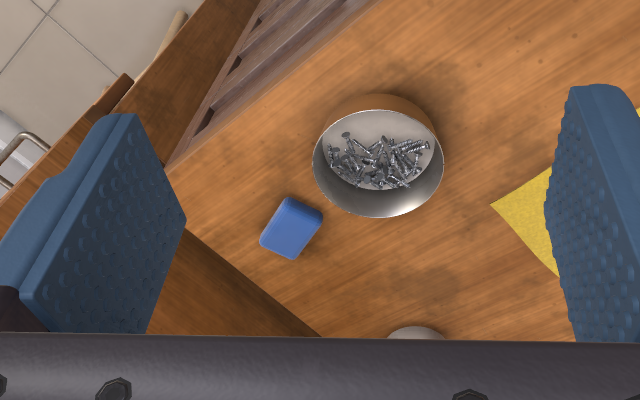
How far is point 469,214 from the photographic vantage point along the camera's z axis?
471mm

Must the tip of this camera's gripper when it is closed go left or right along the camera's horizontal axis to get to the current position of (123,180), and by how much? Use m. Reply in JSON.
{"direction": "left", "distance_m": 0.050}

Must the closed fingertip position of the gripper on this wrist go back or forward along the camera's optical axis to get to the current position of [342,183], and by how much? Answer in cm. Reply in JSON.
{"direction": "forward", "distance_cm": 32.3}

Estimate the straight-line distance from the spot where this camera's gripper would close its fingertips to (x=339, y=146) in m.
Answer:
0.310

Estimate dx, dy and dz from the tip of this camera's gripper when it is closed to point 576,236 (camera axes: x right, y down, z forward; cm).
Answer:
(4.4, 1.6, -2.6)

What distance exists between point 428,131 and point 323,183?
92 mm

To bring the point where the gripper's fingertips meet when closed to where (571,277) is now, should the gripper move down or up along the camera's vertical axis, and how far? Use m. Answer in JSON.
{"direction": "down", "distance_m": 0.025}

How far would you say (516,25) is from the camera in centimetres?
36.6

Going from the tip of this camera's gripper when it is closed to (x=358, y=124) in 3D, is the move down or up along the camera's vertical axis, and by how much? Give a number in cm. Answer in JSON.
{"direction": "up", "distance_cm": 5.1}

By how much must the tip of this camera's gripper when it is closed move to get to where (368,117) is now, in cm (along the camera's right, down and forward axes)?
(3.1, -5.6, 28.9)

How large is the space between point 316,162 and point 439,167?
95 mm

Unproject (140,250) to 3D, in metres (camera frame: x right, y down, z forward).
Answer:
(-0.042, 0.012, 0.125)

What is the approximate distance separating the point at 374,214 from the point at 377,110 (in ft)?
0.322

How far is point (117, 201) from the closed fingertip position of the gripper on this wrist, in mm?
54

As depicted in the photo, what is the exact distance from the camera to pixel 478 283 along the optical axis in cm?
52.2

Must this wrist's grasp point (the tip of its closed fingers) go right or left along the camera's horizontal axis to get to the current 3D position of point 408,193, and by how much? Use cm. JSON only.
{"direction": "right", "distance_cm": 6.7}

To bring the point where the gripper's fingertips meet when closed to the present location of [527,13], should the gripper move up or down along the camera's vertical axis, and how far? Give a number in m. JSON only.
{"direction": "up", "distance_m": 0.116}

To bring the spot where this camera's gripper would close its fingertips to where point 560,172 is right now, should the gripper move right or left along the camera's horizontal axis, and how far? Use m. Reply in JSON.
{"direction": "right", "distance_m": 0.045}

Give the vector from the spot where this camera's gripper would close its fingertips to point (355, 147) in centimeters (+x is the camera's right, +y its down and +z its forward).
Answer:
(2.2, -3.4, 30.7)

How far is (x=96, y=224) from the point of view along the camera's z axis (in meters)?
0.109
